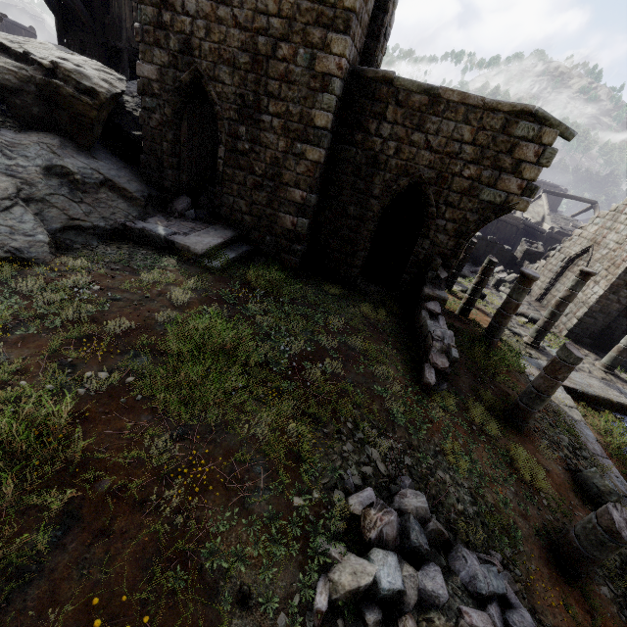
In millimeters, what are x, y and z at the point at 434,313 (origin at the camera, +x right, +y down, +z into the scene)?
(3691, -15, 9562)

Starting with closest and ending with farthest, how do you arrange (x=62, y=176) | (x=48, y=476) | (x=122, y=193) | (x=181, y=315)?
(x=48, y=476), (x=181, y=315), (x=62, y=176), (x=122, y=193)

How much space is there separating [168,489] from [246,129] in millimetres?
9252

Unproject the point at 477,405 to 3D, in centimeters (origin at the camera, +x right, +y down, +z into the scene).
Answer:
(413, 230, 788)

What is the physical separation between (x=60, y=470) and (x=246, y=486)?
1984 millimetres

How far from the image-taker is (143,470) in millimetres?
3576

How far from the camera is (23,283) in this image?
5766 millimetres

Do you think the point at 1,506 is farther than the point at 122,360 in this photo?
No

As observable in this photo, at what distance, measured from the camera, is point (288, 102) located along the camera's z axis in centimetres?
855

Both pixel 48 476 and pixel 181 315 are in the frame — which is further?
pixel 181 315

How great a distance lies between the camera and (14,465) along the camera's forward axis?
2963mm

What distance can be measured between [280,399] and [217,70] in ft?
29.8

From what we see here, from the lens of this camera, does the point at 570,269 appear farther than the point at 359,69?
Yes

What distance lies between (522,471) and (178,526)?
7.11 m

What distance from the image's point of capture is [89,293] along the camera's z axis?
19.6 ft

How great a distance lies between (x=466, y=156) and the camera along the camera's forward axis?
8.90m

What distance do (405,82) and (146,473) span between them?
10467 millimetres

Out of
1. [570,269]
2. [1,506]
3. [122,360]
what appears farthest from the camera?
[570,269]

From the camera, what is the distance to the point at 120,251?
769 centimetres

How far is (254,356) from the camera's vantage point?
5.91 metres

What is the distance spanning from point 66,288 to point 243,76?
23.3 feet

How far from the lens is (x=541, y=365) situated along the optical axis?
12.5m

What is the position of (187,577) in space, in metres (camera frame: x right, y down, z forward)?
(-1.24, 2.61, 3.10)
